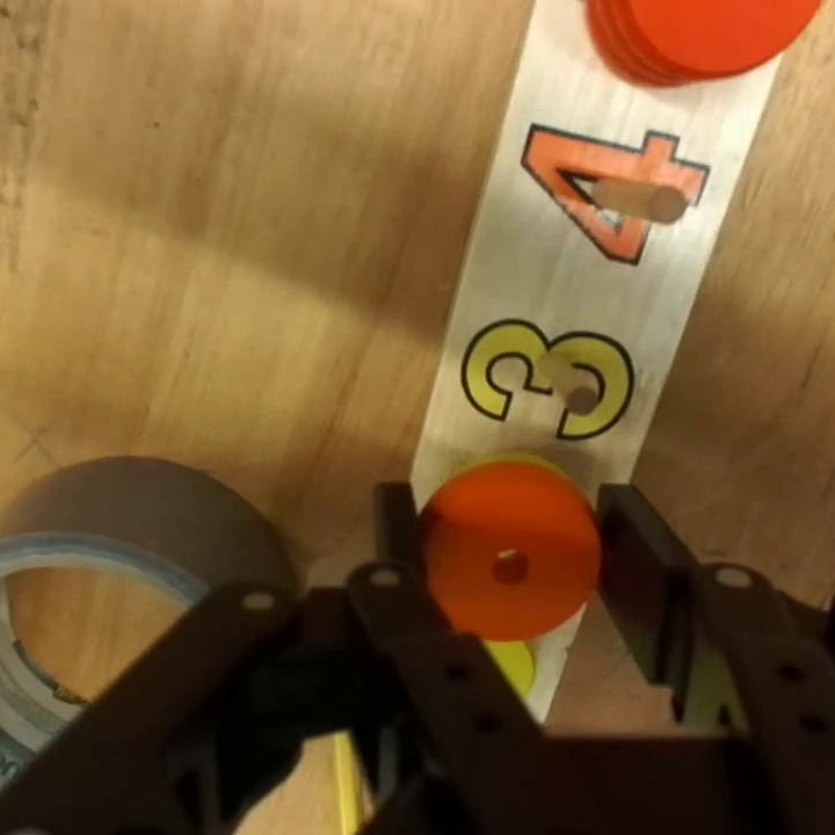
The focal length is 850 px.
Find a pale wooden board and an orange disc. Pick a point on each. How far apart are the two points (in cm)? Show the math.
Pale wooden board: pixel (539, 276), depth ≈ 20.8 cm
Orange disc: pixel (508, 514), depth ≈ 16.1 cm
Gap across the image ≈ 5.5 cm
Depth gap = 20.8 - 16.1 = 4.7 cm
Total distance = √(gap across the image² + depth gap²) = √(5.5² + 4.7²) = 7.2 cm
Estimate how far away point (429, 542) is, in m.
0.163
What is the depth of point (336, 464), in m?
0.226
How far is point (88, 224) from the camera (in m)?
0.209
